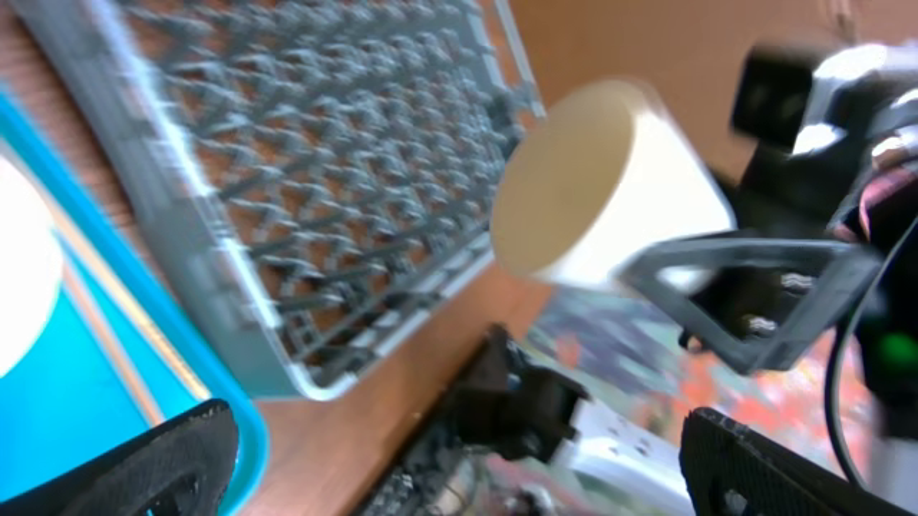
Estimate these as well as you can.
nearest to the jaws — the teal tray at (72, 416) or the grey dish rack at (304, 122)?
teal tray

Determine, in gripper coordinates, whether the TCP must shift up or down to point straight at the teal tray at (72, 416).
down

